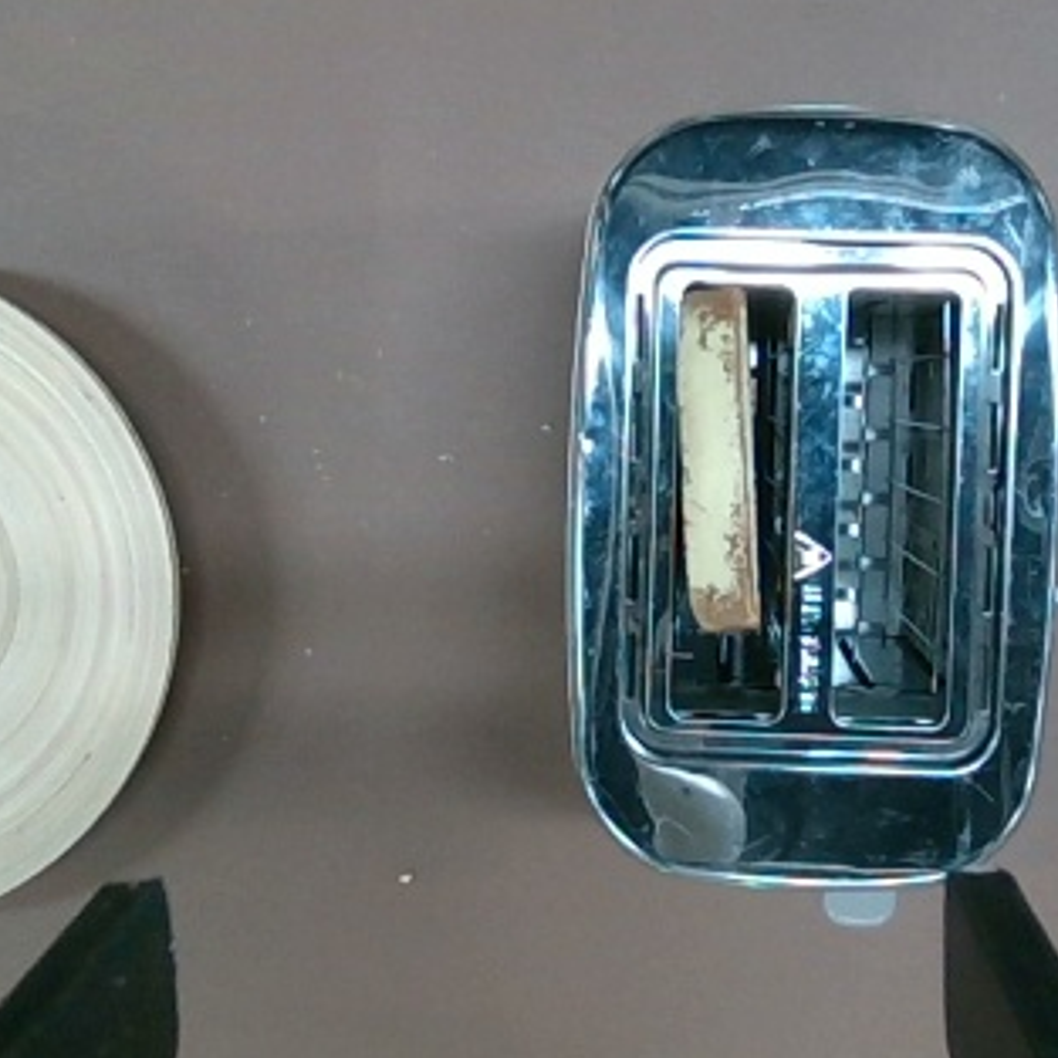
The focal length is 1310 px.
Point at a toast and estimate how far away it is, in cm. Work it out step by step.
Position in the image: (714, 505)
Opposite edges: (711, 288), (723, 633)
Apparent size = sqrt((723 - 711)^2 + (633 - 288)^2) = 345 px
Real size ≈ 10.3 cm
Distance from the camera = focal length * real size / apparent size = 1310 * 10.3 / 345 = 39.1 cm
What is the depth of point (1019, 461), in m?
0.412
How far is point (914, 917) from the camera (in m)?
0.597
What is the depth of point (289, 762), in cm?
60.9
